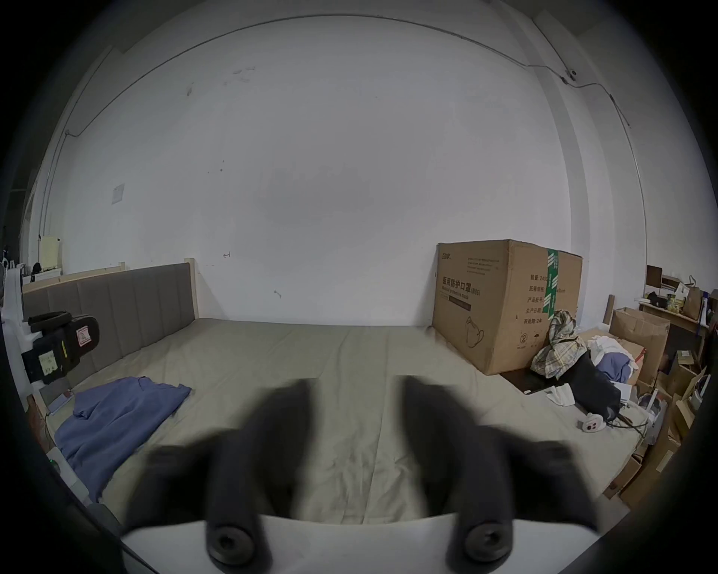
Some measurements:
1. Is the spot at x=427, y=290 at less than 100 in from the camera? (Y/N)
Y.
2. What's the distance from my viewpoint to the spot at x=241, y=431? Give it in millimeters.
From the viewpoint of this photo, the spot at x=241, y=431 is 371 mm away.
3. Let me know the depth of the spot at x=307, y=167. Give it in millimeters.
The spot at x=307, y=167 sits 1056 mm from the camera.
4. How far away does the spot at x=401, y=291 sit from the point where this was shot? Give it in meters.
The estimated depth of the spot at x=401, y=291 from the camera is 1.210 m.
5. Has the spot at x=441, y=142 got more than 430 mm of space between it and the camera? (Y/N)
Y.
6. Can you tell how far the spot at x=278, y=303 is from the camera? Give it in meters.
The camera is separated from the spot at x=278, y=303 by 1.172 m.
